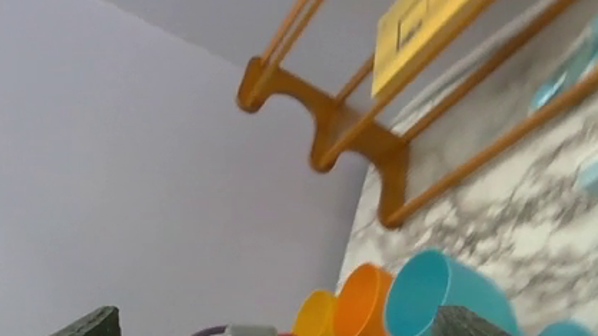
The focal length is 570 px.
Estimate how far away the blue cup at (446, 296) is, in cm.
47.2
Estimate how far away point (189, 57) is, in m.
1.039
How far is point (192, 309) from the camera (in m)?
0.928
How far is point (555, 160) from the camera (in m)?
0.620
